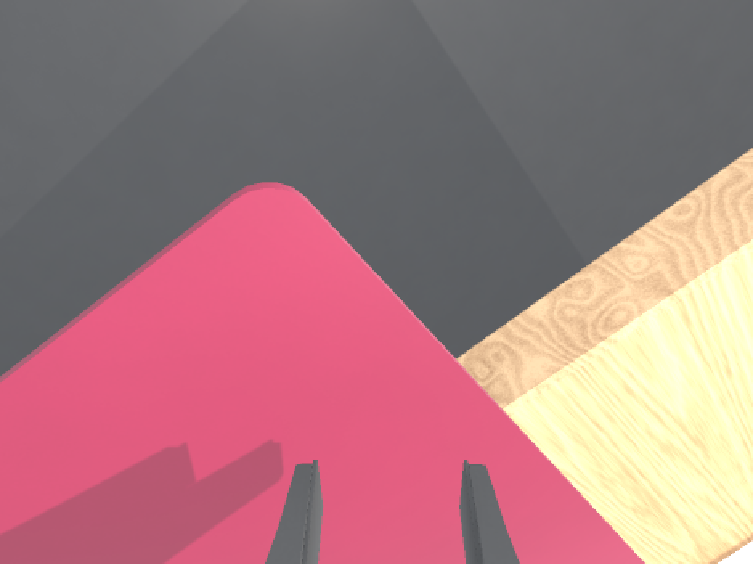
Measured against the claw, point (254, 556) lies left.
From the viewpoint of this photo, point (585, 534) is 22.2 cm away.
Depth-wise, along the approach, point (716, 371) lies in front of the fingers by 6.5 cm.
